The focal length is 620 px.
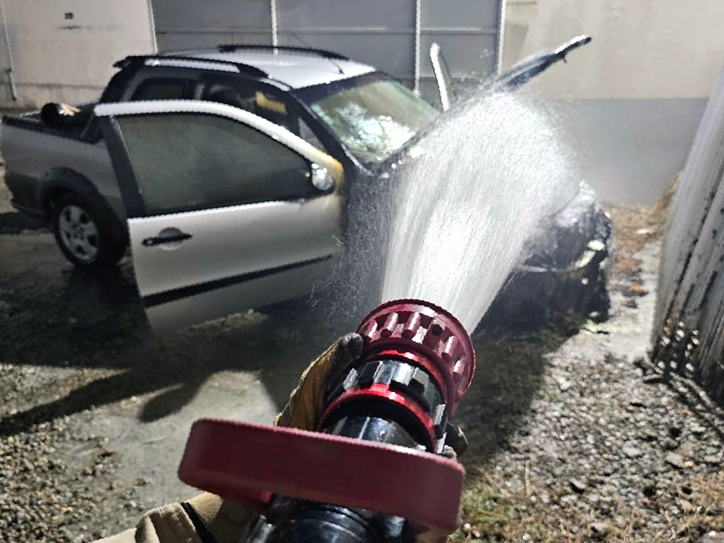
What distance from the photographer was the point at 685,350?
413cm

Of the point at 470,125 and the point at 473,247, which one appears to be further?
the point at 470,125

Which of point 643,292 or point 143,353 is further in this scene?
point 643,292

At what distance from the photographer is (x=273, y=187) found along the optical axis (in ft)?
14.4

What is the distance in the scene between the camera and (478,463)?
3292 millimetres

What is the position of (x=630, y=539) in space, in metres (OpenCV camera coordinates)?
(1.22, 1.21, 2.78)

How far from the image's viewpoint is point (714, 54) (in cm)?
1042

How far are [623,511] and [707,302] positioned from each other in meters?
1.78

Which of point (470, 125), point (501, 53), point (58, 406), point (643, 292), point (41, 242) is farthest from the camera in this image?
point (501, 53)

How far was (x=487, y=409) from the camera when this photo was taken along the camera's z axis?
373cm

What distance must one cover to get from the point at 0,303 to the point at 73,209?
0.97 meters

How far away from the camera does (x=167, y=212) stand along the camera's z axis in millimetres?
4072

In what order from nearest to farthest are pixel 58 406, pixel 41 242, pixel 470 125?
1. pixel 58 406
2. pixel 470 125
3. pixel 41 242

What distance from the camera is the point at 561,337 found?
4.61 metres

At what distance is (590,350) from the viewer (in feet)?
14.7

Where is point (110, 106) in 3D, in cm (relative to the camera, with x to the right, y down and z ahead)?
(-167, -110, 417)

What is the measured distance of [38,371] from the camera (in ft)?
13.9

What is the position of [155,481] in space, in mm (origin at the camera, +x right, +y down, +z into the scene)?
(-1075, 1092, 3258)

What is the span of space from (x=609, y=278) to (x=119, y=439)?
4179mm

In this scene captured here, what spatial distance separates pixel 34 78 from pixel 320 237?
1458 centimetres

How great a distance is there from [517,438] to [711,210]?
2.38 meters

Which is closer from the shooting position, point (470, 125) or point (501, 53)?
point (470, 125)

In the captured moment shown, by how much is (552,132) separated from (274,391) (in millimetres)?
5050
